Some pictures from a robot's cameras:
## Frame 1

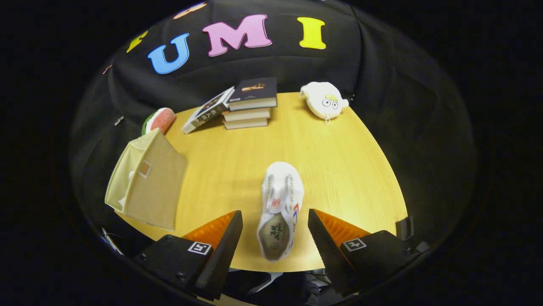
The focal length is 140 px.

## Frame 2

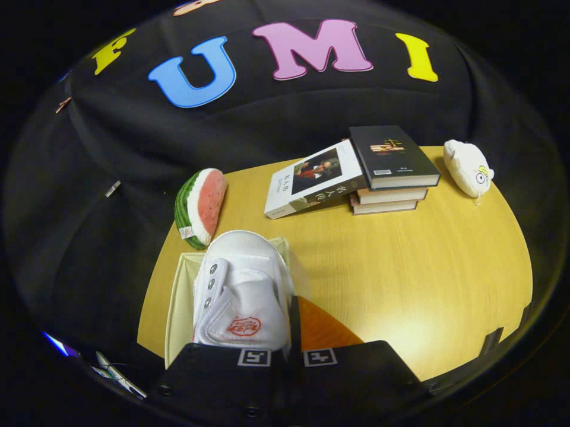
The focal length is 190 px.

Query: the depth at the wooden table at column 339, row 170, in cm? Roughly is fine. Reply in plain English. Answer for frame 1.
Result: Roughly 33 centimetres.
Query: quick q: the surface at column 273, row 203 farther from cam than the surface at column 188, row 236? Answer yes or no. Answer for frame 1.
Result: Yes
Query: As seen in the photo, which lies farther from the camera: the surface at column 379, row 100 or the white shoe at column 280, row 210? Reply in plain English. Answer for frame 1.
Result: I think the surface at column 379, row 100.
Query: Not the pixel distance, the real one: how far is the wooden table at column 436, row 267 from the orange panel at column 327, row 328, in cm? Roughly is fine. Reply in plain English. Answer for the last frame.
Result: Straight line: 36 centimetres.
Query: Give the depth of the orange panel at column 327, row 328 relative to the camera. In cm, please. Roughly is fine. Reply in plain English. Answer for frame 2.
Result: Its depth is about 9 centimetres.
